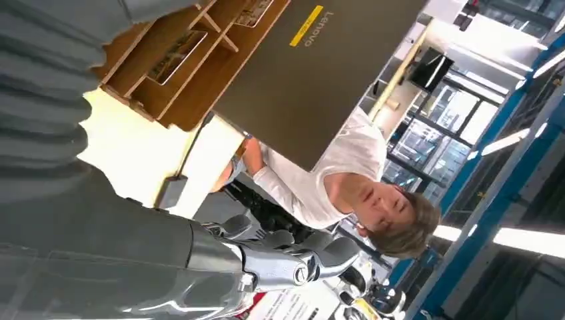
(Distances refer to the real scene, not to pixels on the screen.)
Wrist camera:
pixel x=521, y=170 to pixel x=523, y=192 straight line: 27cm
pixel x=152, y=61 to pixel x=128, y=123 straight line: 19cm
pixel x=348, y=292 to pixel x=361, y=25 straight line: 178cm
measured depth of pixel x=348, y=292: 181cm
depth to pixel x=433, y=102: 558cm
